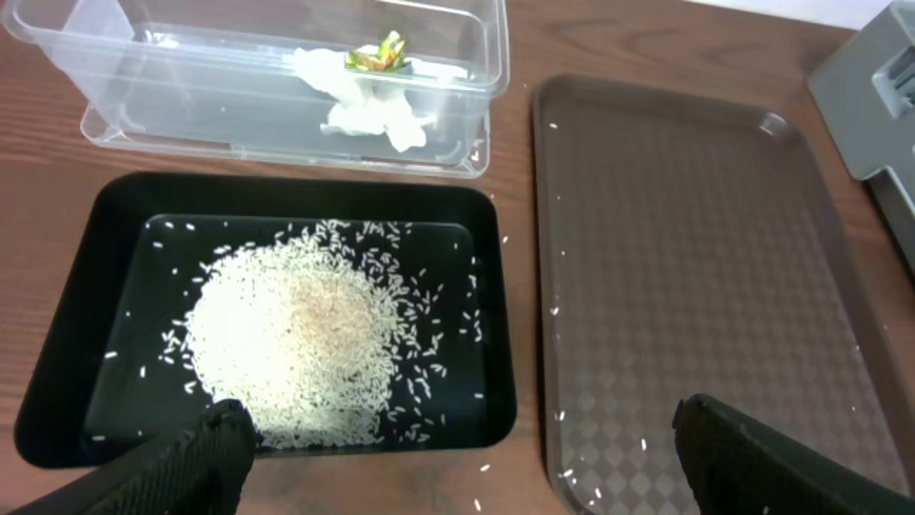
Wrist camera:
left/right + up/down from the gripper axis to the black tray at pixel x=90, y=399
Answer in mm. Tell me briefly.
Move the gripper 227 mm left and 130 mm down.
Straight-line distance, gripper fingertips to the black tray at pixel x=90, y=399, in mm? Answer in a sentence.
The black tray at pixel x=90, y=399 is located 298 mm from the end effector's fingertips.
